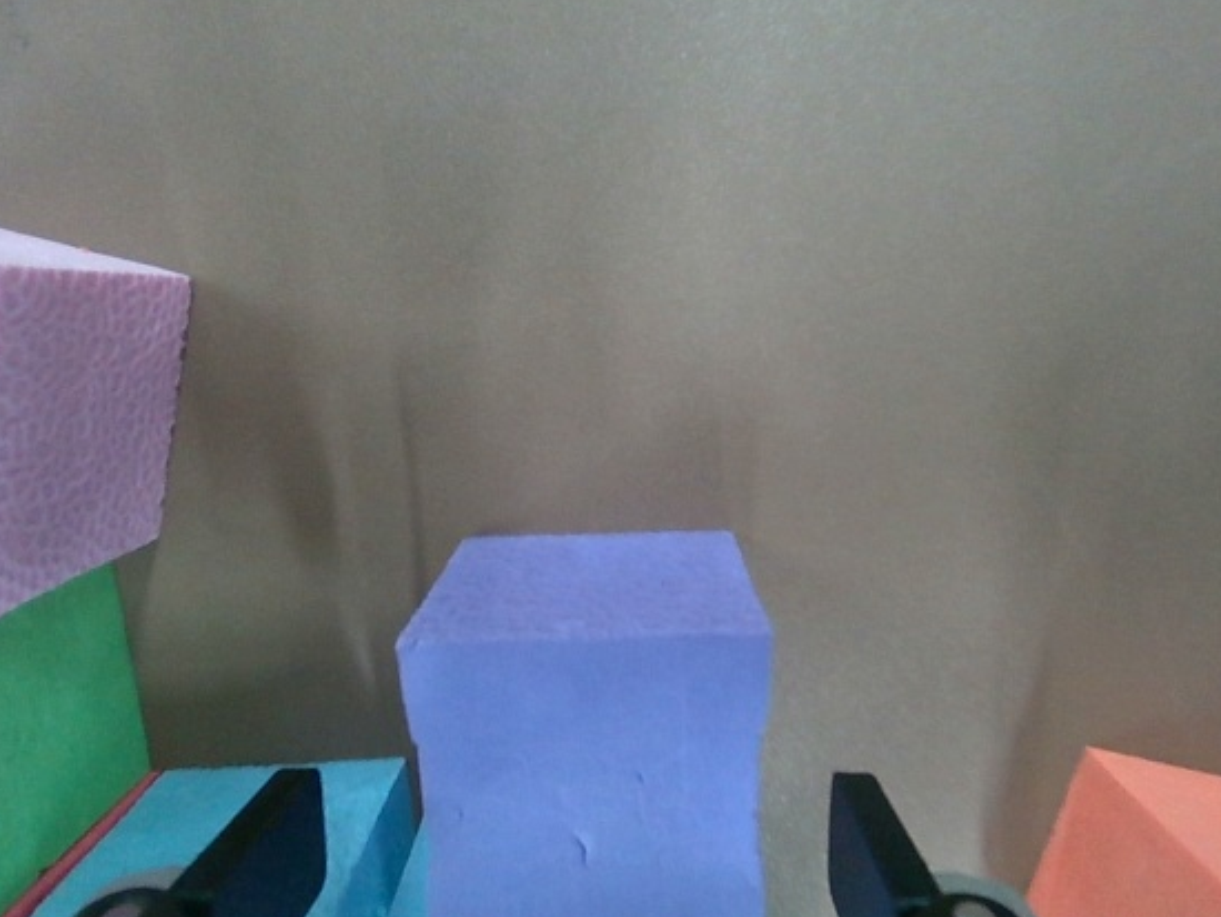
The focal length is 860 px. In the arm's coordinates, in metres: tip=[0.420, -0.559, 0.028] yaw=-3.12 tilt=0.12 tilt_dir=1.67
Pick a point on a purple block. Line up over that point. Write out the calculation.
Purple block: pixel (584, 740)
Where the gripper would land: (576, 821)
Gap right in the image ≈ 0.004 m
Gap up in the image ≈ 0.029 m
Image right, in the arm's axes = (cos(yaw), sin(yaw)) = (cos(-3.12), sin(-3.12)) = (-1.000, -0.022)
Image up, in the arm's axes = (-sin(yaw), cos(yaw)) = (0.022, -1.000)
Move = gap right × image right + gap up × image up = 0.004 × (-1.000, -0.022) + 0.029 × (0.022, -1.000) = (-0.003, -0.029) m
New position = tip + move = (0.420, -0.559) + (-0.003, -0.029) = (0.417, -0.588) m
Length of the move = √((-0.003)² + (-0.029)²) = 0.029 m
Lined up before the move (within 0.02 m)? 0.029 ≥ 0.02, so no
